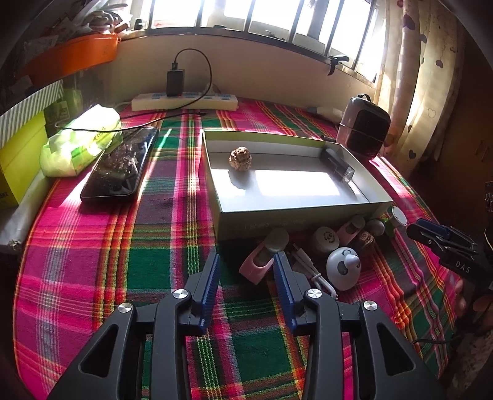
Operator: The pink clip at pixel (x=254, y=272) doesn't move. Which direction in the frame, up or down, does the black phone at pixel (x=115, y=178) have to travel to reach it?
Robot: down
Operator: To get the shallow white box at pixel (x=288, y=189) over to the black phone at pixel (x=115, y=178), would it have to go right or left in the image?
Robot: left
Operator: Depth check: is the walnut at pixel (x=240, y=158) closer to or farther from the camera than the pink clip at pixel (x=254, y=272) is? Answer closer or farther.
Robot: farther
